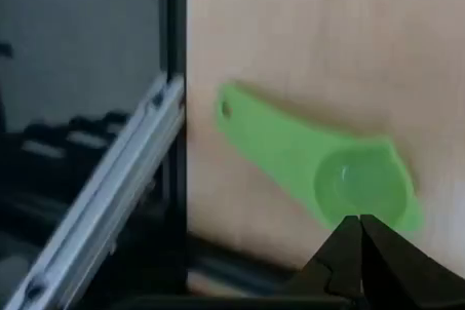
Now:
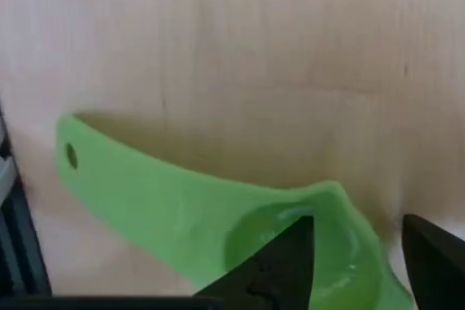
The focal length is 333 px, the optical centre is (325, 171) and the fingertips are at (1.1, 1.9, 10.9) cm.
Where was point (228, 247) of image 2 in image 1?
[317, 177]
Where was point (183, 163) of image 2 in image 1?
[295, 114]
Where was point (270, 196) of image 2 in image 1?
[345, 145]
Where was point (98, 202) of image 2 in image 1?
[239, 138]
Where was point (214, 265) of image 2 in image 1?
[308, 187]
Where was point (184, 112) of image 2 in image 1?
[299, 85]
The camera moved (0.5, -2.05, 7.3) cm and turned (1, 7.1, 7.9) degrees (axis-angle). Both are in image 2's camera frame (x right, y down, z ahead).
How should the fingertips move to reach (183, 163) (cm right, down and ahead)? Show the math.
Match in image 1: (295, 114)
Lens distortion: small
With the camera's turn undone = (295, 114) rotated by (-1, -7.1, -7.9) degrees = (246, 126)
Disparity in x = 246 - 183 = 63 px
Pixels from centre = 246 - 325 = -79 px
Depth = (focal length * move right - pixels from centre * move ahead) / disparity = (333 * 0.5 - (-79) * 7.3) / 63 = (166.5 - (-576.7)) / 63 = 743.2 / 63 = 11.8 cm
Right of the camera = (x - centre x) * depth / focal length = (183 - 325) * 11.8 / 333 = -5.0 cm
Down from the camera = (y - centre y) * depth / focal length = (163 - 171) * 11.8 / 333 = -0.3 cm
From the fingertips = (right, down, depth) - fingertips = (-5.0, -0.3, 11.8) - (1.1, 1.9, 10.9) = (-6.1, -2.2, 0.9) cm
Between the fingers? no
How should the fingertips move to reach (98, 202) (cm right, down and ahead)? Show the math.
Match in image 1: (239, 138)
Lens distortion: small
With the camera's turn undone = (239, 138) rotated by (-1, -7.1, -7.9) degrees = (190, 158)
Disparity in x = 190 - 98 = 92 px
Pixels from centre = 190 - 325 = -135 px
Depth = (focal length * move right - pixels from centre * move ahead) / disparity = (333 * 0.5 - (-135) * 7.3) / 92 = (166.5 - (-985.5)) / 92 = 1152 / 92 = 12.5 cm
Right of the camera = (x - centre x) * depth / focal length = (98 - 325) * 12.5 / 333 = -8.5 cm
Down from the camera = (y - centre y) * depth / focal length = (202 - 171) * 12.5 / 333 = 1.2 cm
From the fingertips = (right, down, depth) - fingertips = (-8.5, 1.2, 12.5) - (1.1, 1.9, 10.9) = (-9.6, -0.7, 1.6) cm
Between the fingers? no
